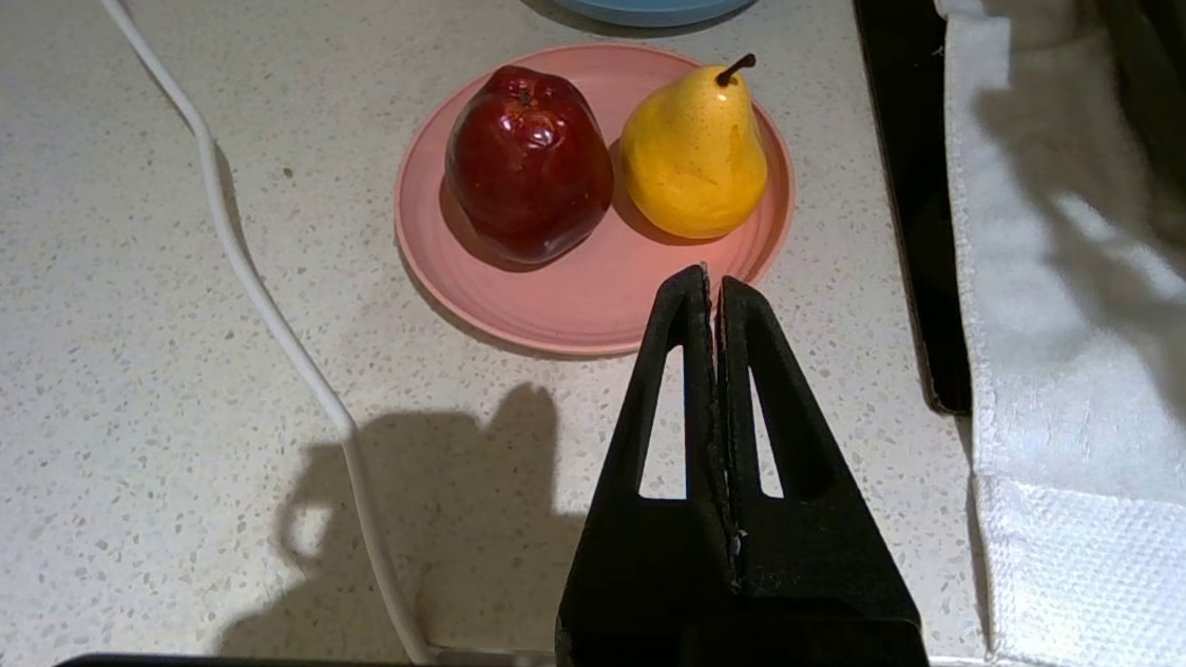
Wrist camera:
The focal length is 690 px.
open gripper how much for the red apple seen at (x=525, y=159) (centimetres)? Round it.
7cm.
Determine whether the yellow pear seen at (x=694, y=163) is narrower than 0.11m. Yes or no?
Yes.
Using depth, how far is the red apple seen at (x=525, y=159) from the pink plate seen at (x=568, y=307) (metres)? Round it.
0.07m.
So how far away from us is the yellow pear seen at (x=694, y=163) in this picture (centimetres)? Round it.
29cm.
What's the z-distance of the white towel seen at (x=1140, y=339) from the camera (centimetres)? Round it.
31cm.
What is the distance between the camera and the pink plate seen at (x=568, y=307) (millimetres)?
317mm.
